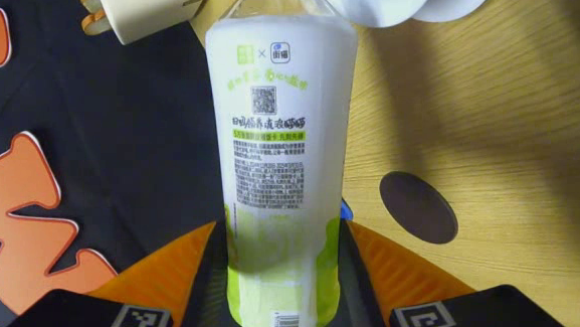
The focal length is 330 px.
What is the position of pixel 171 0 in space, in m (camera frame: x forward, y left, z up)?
(0.395, 0.179, 0.266)

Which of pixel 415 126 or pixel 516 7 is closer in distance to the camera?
pixel 516 7

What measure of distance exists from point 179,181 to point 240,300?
488 mm

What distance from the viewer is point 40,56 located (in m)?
0.488

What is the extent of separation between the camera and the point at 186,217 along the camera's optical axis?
23.22 inches

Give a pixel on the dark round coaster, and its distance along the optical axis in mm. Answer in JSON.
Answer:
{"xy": [418, 206], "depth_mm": 317}

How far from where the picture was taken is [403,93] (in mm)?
235

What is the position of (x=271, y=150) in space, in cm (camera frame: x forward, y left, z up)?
(10.2, 0.6, 0.5)

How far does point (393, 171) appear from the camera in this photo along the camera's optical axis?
0.317 meters

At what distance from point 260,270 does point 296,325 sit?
4.6 cm

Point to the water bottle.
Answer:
(283,128)

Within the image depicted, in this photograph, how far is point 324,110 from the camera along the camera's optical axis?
0.100 m

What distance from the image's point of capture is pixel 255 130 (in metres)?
0.101

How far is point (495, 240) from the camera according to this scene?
0.241 m

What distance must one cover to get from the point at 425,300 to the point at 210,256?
0.258 feet

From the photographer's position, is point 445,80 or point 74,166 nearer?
point 445,80

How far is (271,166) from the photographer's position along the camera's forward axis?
0.345 feet

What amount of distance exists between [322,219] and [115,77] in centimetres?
60.5

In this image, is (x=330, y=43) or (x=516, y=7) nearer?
(x=330, y=43)
